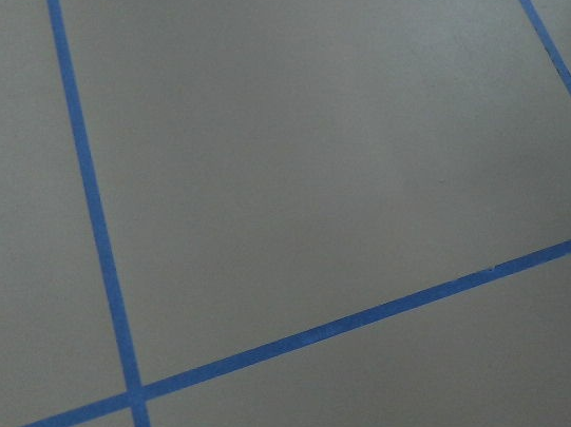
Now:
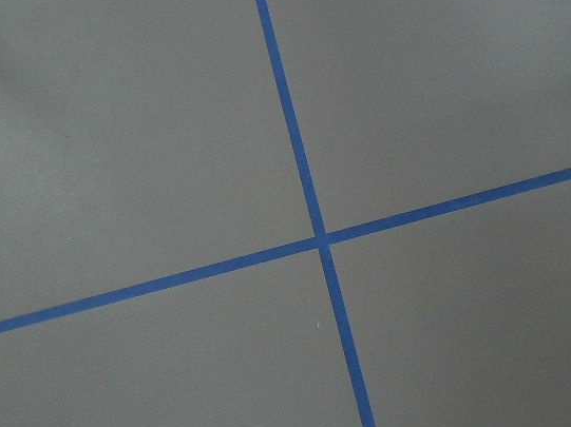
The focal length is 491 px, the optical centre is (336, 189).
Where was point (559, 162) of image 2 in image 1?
[429, 277]
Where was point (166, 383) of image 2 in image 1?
out of view
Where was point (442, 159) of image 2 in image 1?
[293, 279]
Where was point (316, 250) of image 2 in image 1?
[127, 410]
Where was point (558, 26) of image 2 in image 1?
[425, 114]
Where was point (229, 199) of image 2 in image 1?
[11, 346]
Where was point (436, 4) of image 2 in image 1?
[288, 87]
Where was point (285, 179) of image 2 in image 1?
[90, 314]
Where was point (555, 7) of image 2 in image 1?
[421, 92]
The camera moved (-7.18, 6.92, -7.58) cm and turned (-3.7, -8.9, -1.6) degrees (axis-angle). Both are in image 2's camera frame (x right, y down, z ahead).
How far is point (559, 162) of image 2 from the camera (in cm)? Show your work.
Match in image 1: (429, 277)
Lens distortion: small
Corrected for the turn = (429, 277) rotated by (3.7, 8.9, 1.6) degrees = (508, 251)
Parallax in y = 251 - 162 = 89 px
Pixels from centre = 251 - 189 = 62 px
Depth = (focal length × move down - pixels from centre × move ahead) / parallax = (491 × 6.92 - 62 × (-7.58)) / 89 = (3397.72 - (-469.96)) / 89 = 3867.68 / 89 = 43.5 cm
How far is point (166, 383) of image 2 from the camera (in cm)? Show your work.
Match in image 1: out of view, so can't triangulate
Depth by eye ≈ 40.7 cm
